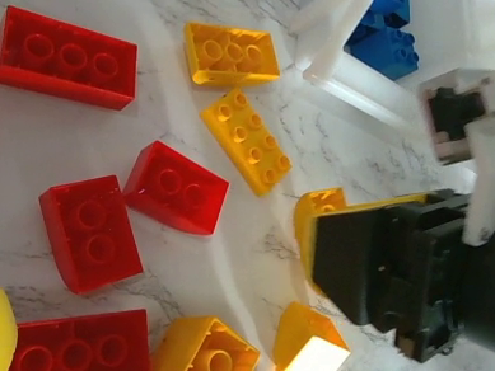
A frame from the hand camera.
- Taking the blue lego at x=388, y=48 as reference, does the yellow lego at x=232, y=121 lie to the right or left of it in the picture?
- left
- Ignoring horizontal offset, is the blue lego at x=388, y=48 down or up from the yellow lego at x=232, y=121 in the frame?
- up
